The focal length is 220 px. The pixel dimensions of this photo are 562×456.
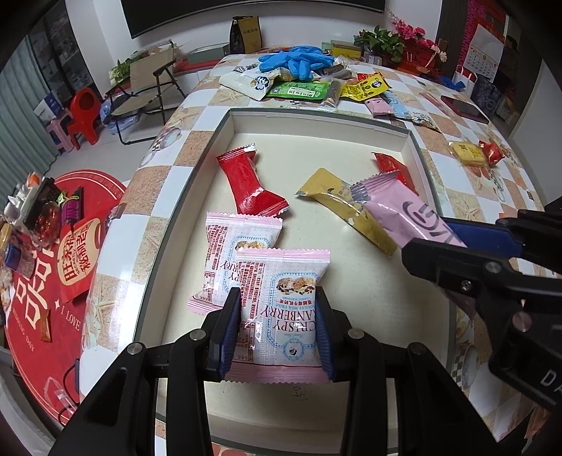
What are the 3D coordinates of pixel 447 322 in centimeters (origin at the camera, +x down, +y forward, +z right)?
(5.8, 10.7, 11.9)

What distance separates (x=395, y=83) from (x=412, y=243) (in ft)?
1.48

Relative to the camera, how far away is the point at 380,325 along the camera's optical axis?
13.3 centimetres

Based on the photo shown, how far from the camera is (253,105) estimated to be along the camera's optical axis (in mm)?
268

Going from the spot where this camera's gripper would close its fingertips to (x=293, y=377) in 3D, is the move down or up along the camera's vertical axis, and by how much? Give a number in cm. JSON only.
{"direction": "down", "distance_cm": 3.1}

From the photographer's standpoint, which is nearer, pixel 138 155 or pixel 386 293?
pixel 386 293

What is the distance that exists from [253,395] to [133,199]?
212 mm

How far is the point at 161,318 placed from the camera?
0.14 meters

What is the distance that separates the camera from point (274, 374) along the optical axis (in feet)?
0.29

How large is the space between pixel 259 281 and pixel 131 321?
0.392ft

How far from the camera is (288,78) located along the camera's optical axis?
288 millimetres

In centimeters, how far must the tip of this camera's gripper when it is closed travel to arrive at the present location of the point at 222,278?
3.5

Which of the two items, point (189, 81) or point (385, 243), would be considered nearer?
point (385, 243)

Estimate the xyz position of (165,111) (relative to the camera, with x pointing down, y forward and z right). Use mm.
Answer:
(-974, 1279, -839)

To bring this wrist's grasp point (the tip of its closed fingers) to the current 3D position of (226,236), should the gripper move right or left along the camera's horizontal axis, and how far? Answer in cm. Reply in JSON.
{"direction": "left", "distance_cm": 3.4}

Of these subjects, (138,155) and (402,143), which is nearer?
(402,143)

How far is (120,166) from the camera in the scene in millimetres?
1074

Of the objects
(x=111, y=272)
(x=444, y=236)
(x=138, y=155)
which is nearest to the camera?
(x=444, y=236)

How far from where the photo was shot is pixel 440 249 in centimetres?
7.0

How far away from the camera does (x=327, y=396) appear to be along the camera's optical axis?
114mm

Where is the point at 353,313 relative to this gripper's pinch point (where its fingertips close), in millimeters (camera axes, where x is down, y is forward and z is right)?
(17, 8, 54)

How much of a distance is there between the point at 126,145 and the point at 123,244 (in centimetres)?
152.5

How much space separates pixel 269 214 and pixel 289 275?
0.06 meters

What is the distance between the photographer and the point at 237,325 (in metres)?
0.10

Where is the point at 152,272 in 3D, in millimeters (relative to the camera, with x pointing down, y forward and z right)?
(22, 125, -82)

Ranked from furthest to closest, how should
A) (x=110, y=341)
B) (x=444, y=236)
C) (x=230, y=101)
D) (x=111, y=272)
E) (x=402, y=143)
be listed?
(x=230, y=101) > (x=402, y=143) > (x=111, y=272) > (x=110, y=341) > (x=444, y=236)

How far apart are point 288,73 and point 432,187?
0.29 m
